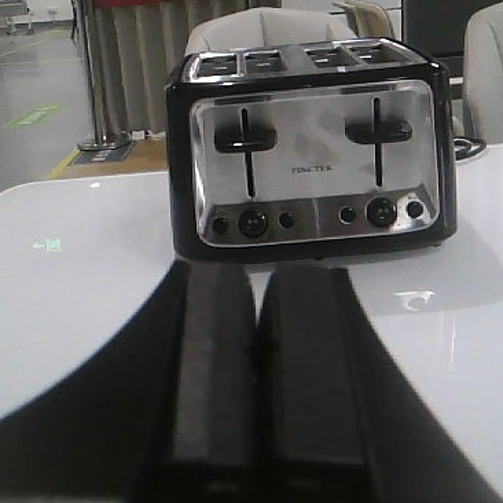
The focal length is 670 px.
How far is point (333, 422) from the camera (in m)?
0.077
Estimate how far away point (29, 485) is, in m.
0.061
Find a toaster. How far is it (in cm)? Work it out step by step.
Position in the image: (309, 149)
Endpoints: (168, 160), (451, 139)
Span in the image = √((451 - 168)² + (160 - 139)²) = 284 px
Real span ≈ 25.0 cm
Depth = focal length × real span / span in the image = 670 × 25.0 / 284 = 59.0 cm
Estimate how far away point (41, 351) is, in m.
0.516
